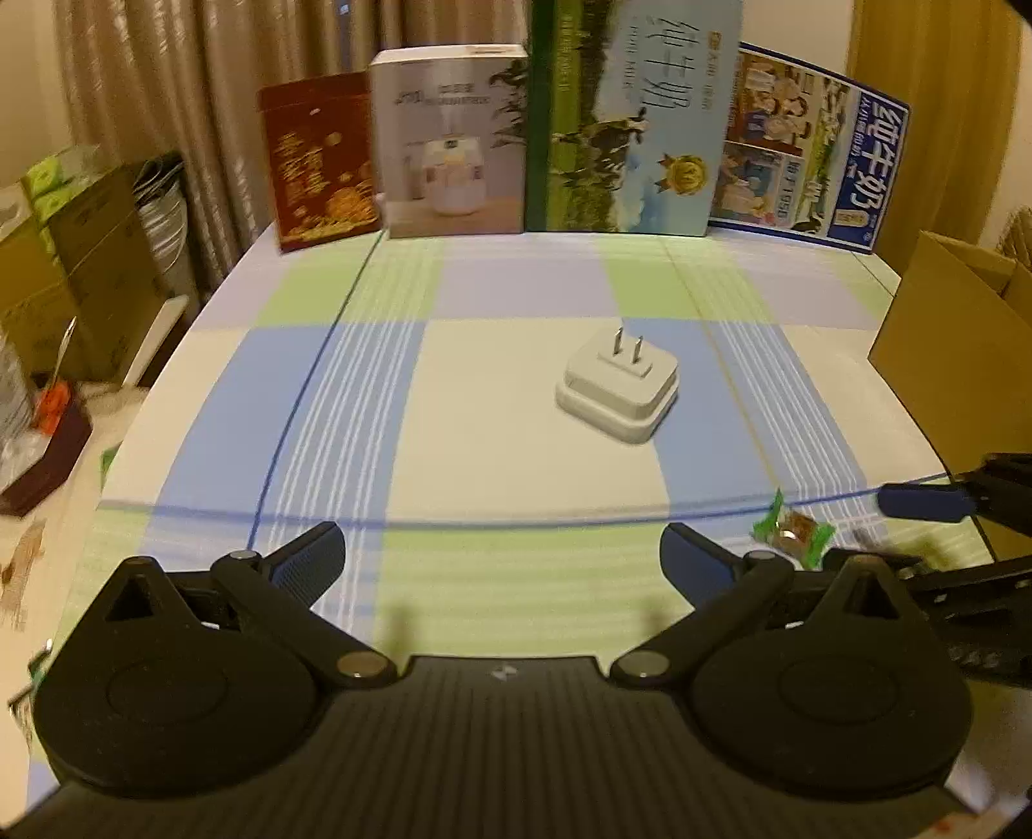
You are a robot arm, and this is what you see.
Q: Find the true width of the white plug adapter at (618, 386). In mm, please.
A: 65 mm
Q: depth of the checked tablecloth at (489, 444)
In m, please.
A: 0.267 m
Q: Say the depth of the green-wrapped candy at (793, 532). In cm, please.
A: 21.1 cm
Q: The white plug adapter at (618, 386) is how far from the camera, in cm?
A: 26.0 cm
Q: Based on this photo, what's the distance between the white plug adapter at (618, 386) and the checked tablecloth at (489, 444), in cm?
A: 7.8 cm
